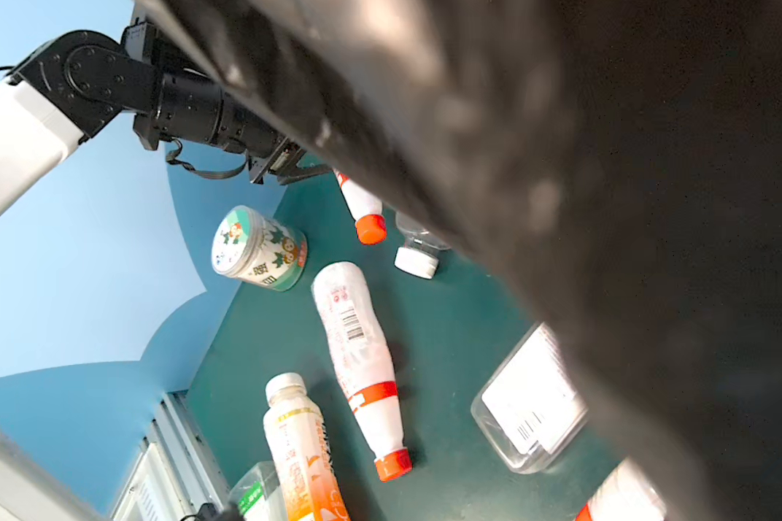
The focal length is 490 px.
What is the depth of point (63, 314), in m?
0.63
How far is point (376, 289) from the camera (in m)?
0.55
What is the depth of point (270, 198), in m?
0.73
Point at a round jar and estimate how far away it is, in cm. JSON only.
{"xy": [260, 249], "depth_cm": 58.9}
